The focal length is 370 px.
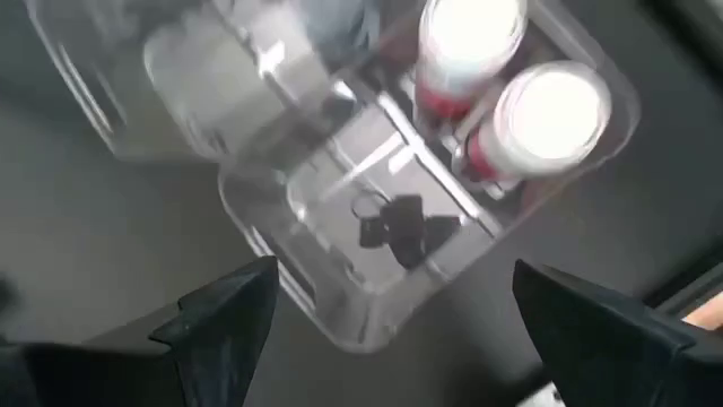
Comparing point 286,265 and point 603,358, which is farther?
point 286,265

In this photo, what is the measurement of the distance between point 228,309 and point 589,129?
23.1cm

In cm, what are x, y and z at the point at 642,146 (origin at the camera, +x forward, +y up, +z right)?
(33.1, 5.5, 25.5)

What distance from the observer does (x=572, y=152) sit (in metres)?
0.22

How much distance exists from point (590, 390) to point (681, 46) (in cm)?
40.0

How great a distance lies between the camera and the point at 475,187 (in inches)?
13.77

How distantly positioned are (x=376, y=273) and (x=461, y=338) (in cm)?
10.2

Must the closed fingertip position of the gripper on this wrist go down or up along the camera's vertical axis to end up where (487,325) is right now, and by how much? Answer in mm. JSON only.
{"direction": "down", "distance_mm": 95}

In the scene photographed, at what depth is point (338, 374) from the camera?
0.36m

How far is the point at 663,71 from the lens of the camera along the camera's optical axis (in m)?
0.33

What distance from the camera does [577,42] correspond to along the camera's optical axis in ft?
1.12

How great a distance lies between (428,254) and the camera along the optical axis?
355mm

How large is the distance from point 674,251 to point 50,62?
659 millimetres

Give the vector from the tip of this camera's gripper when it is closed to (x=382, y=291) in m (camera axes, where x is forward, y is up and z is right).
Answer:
(0.248, -0.064, 0.009)

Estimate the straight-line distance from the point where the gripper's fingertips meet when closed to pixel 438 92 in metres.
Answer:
0.20

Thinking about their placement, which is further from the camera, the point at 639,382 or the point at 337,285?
the point at 337,285

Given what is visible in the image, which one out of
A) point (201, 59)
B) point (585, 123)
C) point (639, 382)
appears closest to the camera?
point (639, 382)

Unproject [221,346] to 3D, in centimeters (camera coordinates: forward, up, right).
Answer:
(7.2, -2.8, -2.8)

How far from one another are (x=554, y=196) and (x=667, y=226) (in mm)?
101

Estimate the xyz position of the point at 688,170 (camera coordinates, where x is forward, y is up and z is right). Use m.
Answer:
(0.325, 0.033, 0.292)

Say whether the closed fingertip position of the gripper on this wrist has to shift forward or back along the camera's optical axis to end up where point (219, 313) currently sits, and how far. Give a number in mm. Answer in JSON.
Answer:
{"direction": "back", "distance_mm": 38}

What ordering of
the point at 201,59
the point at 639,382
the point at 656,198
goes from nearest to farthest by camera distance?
the point at 639,382
the point at 656,198
the point at 201,59

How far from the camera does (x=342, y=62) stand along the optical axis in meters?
0.36

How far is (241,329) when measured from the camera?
0.264ft

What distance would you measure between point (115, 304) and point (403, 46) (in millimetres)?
402

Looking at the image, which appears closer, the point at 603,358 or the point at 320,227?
the point at 603,358

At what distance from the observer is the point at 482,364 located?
0.35m
